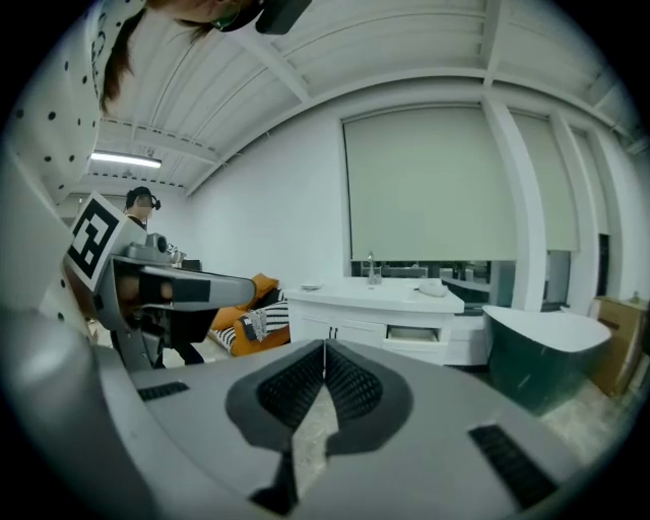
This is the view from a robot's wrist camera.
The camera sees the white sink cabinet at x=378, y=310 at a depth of 0.66 meters.
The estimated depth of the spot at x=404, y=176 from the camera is 1.03 meters.
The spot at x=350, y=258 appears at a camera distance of 1.31 meters.
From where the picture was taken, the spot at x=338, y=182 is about 1.13 meters away.
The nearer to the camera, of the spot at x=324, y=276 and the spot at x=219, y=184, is the spot at x=324, y=276.
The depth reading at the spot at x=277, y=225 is 1.46 meters.
